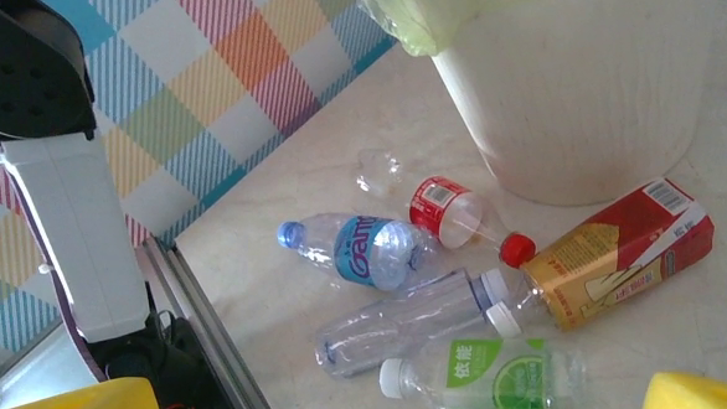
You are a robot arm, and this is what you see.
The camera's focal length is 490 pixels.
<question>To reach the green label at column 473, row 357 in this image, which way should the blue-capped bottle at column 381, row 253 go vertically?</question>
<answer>Down.</answer>
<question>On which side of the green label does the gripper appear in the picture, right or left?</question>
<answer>Left.</answer>
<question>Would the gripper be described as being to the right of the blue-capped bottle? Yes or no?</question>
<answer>Yes.</answer>
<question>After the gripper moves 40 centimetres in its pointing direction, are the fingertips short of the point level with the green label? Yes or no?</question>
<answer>No.</answer>
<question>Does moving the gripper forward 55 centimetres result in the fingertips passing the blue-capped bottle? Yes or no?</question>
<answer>Yes.</answer>
